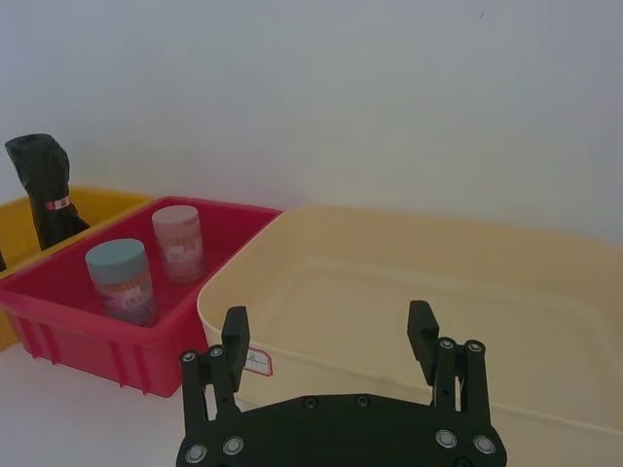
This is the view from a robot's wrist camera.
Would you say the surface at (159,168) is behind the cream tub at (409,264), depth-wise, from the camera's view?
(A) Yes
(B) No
A

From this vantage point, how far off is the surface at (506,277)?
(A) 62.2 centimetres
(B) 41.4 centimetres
B

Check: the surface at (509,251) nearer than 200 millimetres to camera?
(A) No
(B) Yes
A

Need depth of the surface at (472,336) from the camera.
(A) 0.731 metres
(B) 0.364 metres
B

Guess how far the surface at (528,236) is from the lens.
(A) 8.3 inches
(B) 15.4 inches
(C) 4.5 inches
B

